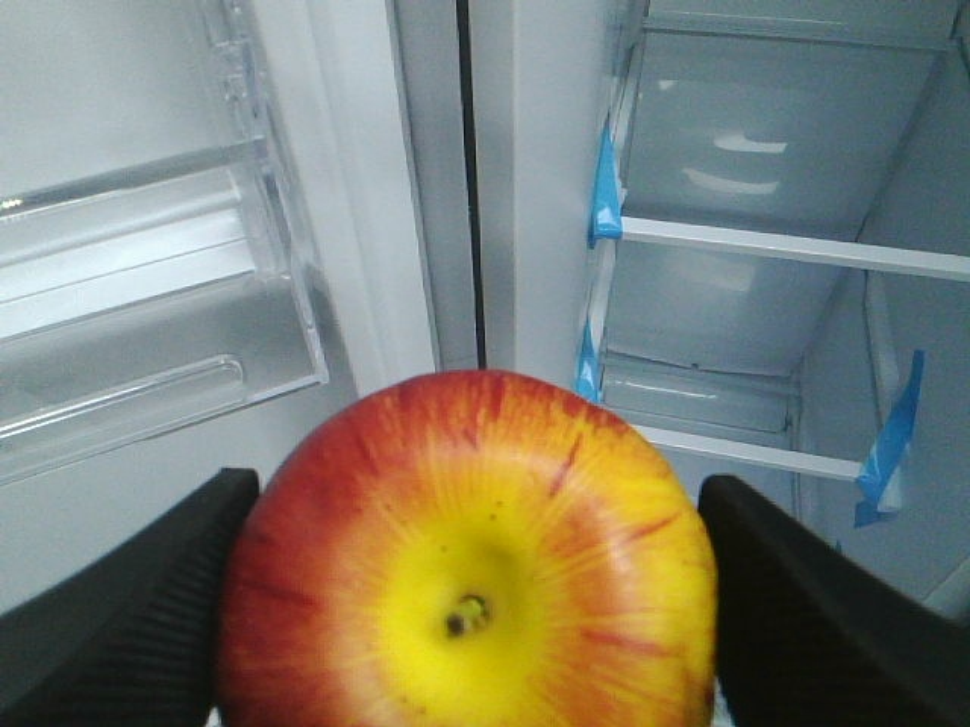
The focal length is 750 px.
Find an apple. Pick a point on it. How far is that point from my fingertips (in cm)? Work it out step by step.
Where the fingertips would meet: at (487, 523), depth ≈ 12.0 cm
Apple: at (473, 553), depth ≈ 9.5 cm
Forward = object depth - fingertip depth = 9.5 - 12.0 = -2.5 cm
Right of the fingertips ≈ -0.2 cm
Down from the fingertips ≈ -0.2 cm
Straight-line distance = sqrt(forward^2 + right^2 + down^2) = sqrt((-2.5)^2 + (-0.2)^2 + (-0.2)^2) = 2.5 cm
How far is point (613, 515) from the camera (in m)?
0.096
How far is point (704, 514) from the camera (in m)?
0.114
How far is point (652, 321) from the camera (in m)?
1.118
